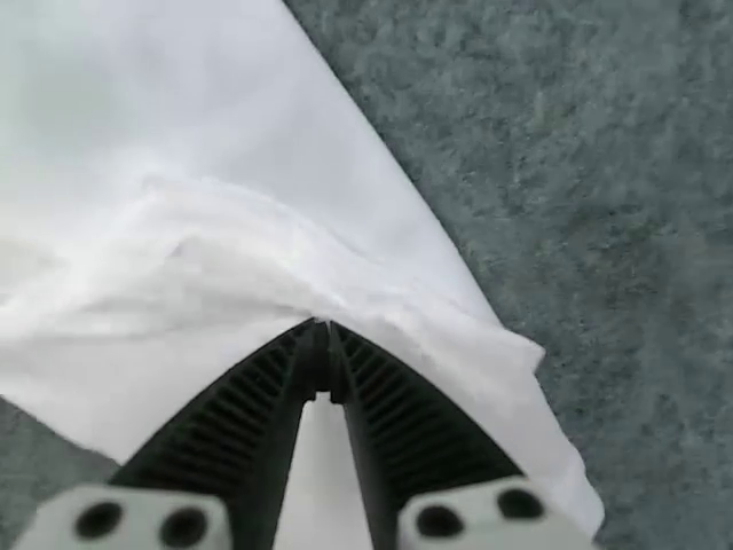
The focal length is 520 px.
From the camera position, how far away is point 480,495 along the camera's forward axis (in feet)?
0.255

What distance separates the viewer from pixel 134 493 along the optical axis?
0.256 ft

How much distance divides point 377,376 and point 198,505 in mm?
46

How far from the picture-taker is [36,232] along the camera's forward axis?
12.4 cm

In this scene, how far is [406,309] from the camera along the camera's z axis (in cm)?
13.8

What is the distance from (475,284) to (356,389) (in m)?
0.054

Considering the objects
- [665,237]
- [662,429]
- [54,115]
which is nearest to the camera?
[54,115]

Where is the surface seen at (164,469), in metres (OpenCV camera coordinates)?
(-0.032, 0.033, 0.086)

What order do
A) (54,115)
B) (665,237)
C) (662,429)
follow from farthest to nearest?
(662,429) > (665,237) > (54,115)

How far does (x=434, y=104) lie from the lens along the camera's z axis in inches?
5.12

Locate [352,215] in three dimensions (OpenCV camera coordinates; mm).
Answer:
(-2, -13, 133)

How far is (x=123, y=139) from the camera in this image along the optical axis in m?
0.121

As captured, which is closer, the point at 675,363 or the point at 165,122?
the point at 165,122

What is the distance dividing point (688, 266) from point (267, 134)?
12.7cm

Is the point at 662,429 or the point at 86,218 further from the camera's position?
the point at 662,429

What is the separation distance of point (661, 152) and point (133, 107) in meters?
0.135

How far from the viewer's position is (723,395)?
0.175m

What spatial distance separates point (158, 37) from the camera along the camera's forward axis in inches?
4.59

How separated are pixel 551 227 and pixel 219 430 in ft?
0.334

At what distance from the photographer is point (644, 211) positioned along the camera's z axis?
0.146 meters

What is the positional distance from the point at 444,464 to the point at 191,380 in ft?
0.260

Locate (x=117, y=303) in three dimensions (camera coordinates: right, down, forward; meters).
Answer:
(-0.060, 0.009, 0.129)

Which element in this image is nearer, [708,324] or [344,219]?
[344,219]
